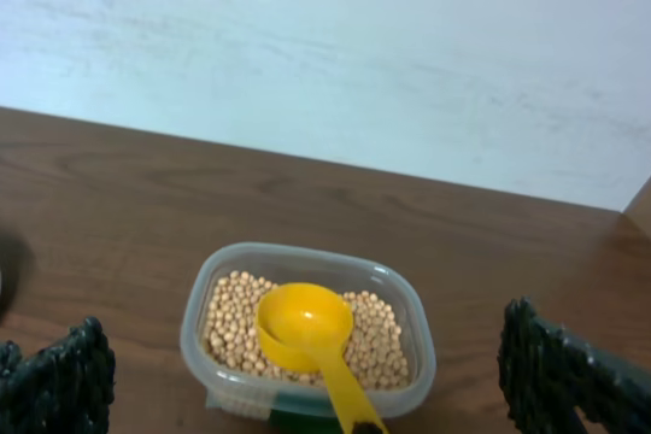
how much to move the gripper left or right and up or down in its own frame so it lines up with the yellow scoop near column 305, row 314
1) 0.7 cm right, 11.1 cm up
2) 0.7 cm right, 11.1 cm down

2)

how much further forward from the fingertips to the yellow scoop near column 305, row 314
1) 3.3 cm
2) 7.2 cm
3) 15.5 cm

3)

